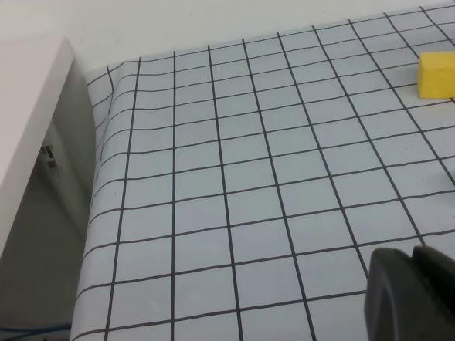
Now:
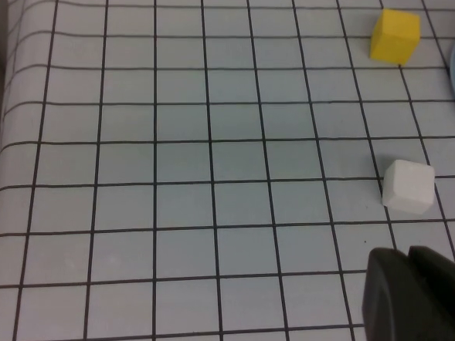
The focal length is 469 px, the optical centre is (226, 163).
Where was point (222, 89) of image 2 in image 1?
[281, 144]
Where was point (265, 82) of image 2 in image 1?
[322, 133]
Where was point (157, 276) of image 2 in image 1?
[241, 306]
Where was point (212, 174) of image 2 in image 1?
[284, 211]
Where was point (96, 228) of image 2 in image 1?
[176, 270]
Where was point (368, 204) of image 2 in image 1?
[454, 214]
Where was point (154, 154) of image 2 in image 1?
[225, 203]
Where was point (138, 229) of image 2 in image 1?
[217, 266]
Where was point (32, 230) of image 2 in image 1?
[116, 280]
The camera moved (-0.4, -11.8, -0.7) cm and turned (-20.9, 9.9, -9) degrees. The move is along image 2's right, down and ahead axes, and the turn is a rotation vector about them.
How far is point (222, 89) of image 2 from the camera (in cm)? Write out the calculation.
In image 1: (281, 144)
Lens distortion: small
Without the rotation = (281, 144) rotated by (20.9, -9.9, 9) degrees = (217, -34)
Shift in y = -34 − 89 = -123 px
Pixels from centre = -34 − 163 = -197 px
Depth = (focal length × move down − pixels from centre × move ahead) / shift = (469 × (-11.8) − (-197) × (-0.7)) / (-123) = (-5534.2 − 137.9) / (-123) = -5672.1 / (-123) = 46.1 cm
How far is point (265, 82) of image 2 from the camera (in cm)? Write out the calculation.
In image 1: (322, 133)
Lens distortion: small
Without the rotation = (322, 133) rotated by (20.9, -9.9, 9) degrees = (262, -37)
Shift in y = -37 − 82 = -119 px
Pixels from centre = -37 − 163 = -200 px
Depth = (focal length × move down − pixels from centre × move ahead) / shift = (469 × (-11.8) − (-200) × (-0.7)) / (-119) = (-5534.2 − 140) / (-119) = -5674.2 / (-119) = 47.7 cm
